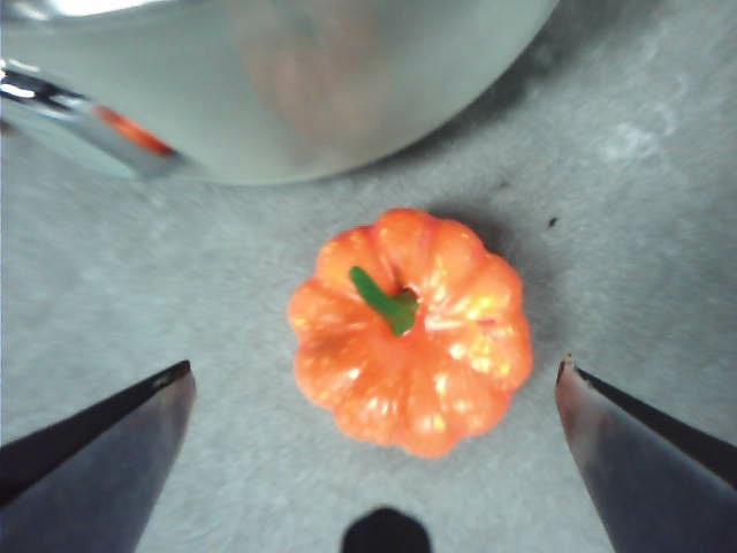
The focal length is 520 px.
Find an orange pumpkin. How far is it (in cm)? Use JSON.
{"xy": [408, 319], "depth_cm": 16.0}
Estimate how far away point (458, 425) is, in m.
0.159
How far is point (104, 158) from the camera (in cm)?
15.0
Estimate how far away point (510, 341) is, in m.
0.160
